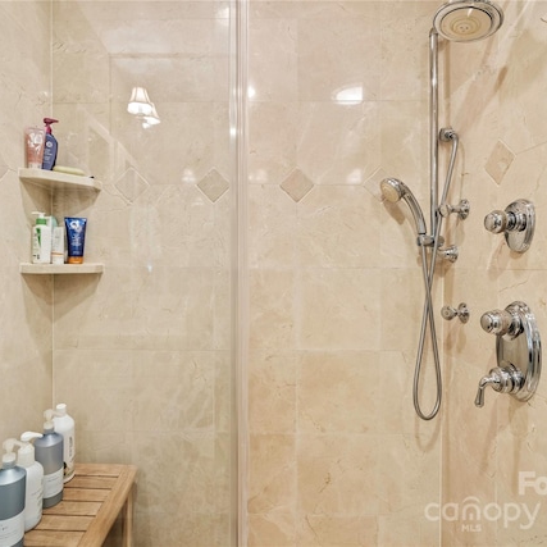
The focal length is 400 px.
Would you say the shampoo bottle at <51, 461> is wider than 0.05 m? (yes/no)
Yes.
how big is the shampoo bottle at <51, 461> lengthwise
Based on the photo, the length of the shampoo bottle at <51, 461> is estimated at 0.276 m.
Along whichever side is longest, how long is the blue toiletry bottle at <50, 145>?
Lengthwise, the blue toiletry bottle at <50, 145> comes in at around 0.147 m.
